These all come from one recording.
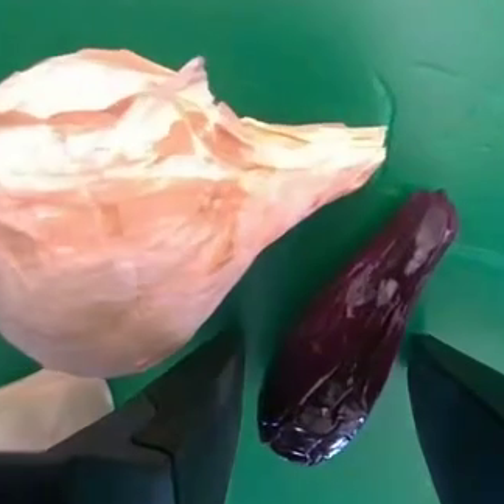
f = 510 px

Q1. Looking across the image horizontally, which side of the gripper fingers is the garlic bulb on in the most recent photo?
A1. left

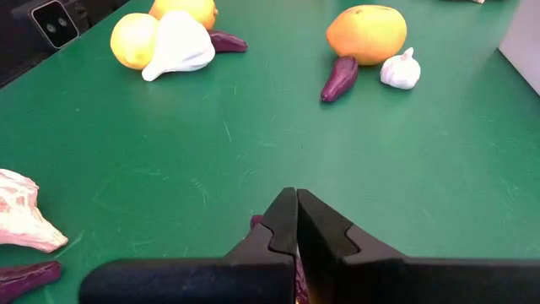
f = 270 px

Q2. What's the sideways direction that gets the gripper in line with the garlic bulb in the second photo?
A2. right

